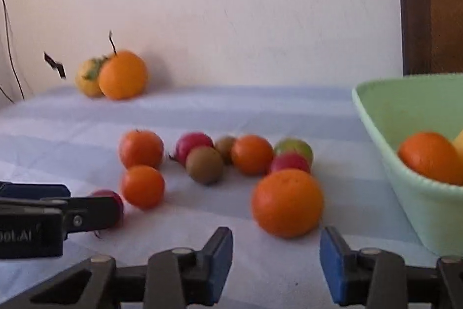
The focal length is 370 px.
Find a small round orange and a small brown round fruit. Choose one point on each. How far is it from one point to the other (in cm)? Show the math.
Small round orange: at (287, 205), depth ≈ 19.6 cm
Small brown round fruit: at (204, 164), depth ≈ 26.5 cm
Offset in the image plane ≈ 6.0 cm
Depth offset = 26.5 - 19.6 = 6.9 cm
Total distance = sqrt(offset in the image plane^2 + depth offset^2) = sqrt(6.0^2 + 6.9^2) = 9.1 cm
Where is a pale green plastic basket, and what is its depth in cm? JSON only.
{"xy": [454, 220], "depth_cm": 14.9}
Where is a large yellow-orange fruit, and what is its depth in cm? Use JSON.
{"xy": [123, 75], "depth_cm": 52.2}
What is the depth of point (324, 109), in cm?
40.8
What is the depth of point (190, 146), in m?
0.290
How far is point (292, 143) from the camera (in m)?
0.265
